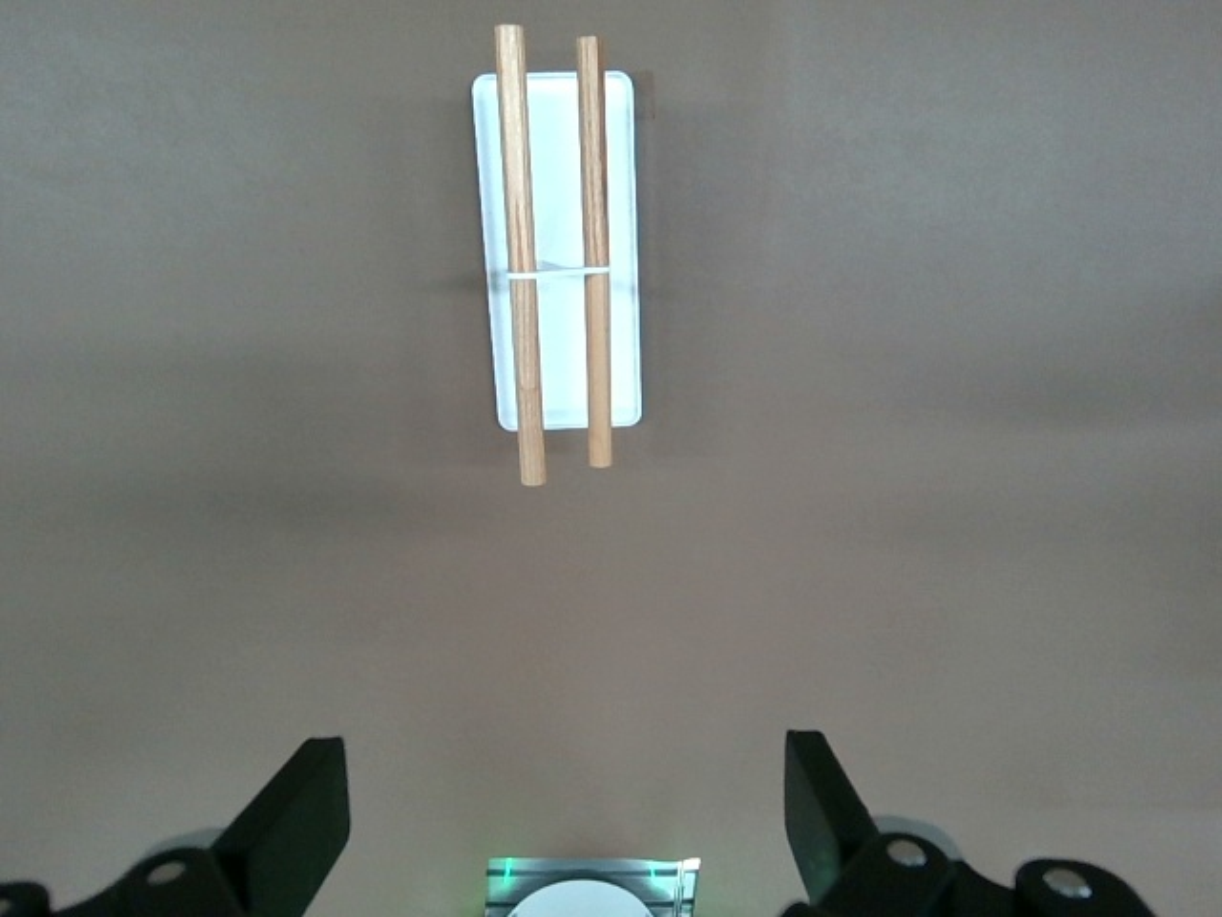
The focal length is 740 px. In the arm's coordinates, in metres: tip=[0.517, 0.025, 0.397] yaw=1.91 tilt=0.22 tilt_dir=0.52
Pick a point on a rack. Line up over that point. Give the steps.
Rack: pixel (560, 251)
Spot straight below the gripper: (578, 392)
Error right in the image ~ -0.008 m
Error up in the image ~ 0.097 m
Image right, in the arm's axes = (cos(yaw), sin(yaw)) = (cos(1.91), sin(1.91)) = (-0.333, 0.943)
Image up, in the arm's axes = (-sin(yaw), cos(yaw)) = (-0.943, -0.333)
Move = error right * image right + error up * image up = -0.008 * (-0.333, 0.943) + 0.097 * (-0.943, -0.333) = (-0.089, -0.040) m
Goal = tip + move = (0.517, 0.025) + (-0.089, -0.040) = (0.428, -0.015) m
Length of the move = sqrt((-0.089)**2 + (-0.040)**2) = 0.098 m
Lined up before moving (within 0.02 m)? 0.098 >= 0.02, so no
